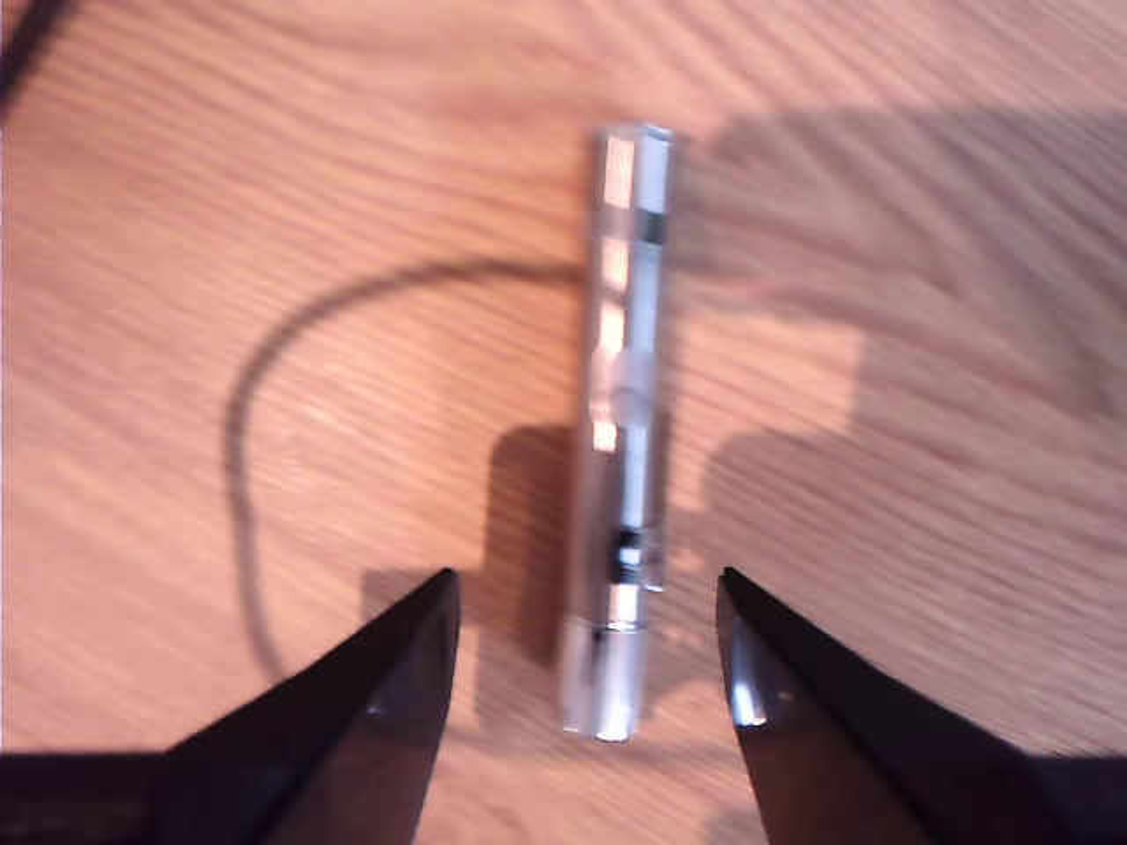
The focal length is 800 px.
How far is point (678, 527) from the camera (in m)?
0.161
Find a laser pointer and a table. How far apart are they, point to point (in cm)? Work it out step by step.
Laser pointer: at (622, 423), depth ≈ 14.2 cm
Table: at (213, 229), depth ≈ 15.4 cm
Difference in the image plane ≈ 8.6 cm
Depth difference = 15.4 − 14.2 = 1.2 cm
Straight-line distance = √(difference in the image plane² + depth difference²) = √(8.6² + 1.2²) = 8.7 cm
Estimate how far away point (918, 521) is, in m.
0.160
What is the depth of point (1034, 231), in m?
0.153
